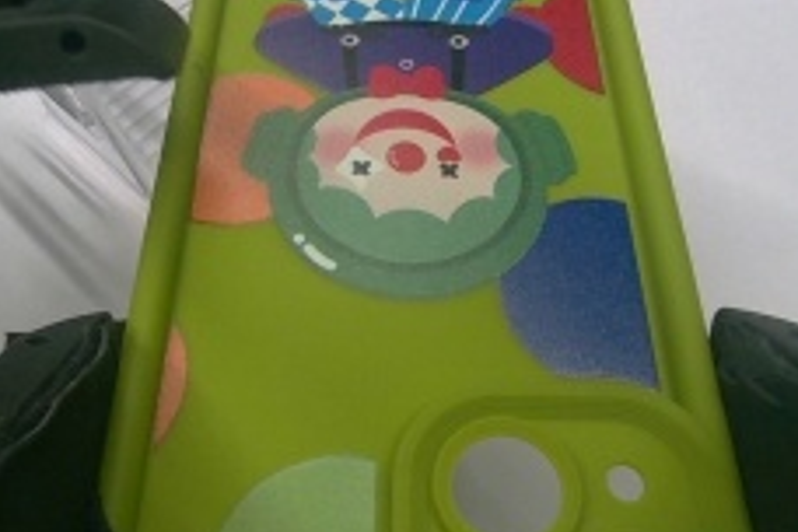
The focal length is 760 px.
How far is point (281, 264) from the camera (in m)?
0.09
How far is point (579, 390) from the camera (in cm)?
8.2
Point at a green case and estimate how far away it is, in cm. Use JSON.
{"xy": [421, 488], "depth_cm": 7.9}
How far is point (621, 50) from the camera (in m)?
0.11
